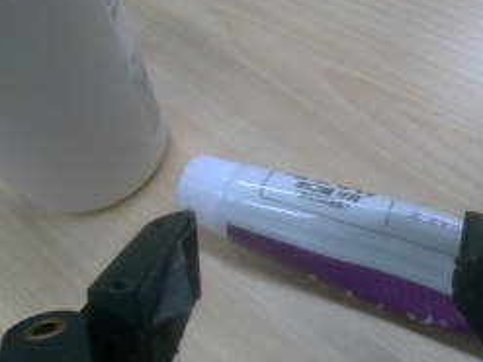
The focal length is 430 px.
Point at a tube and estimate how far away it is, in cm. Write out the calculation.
Position in the image: (374, 243)
Edge pixels: (317, 279), (347, 188)
Size in the image = sqrt((347 - 317)**2 + (279 - 188)**2) = 96 px
Real size ~ 3.4 cm
Depth = focal length * real size / size in the image = 430 * 3.4 / 96 = 15.2 cm
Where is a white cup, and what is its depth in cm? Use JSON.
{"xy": [8, 53], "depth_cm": 11.1}
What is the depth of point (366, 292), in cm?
14.8
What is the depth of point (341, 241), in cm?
14.3
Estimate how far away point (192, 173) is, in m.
0.156
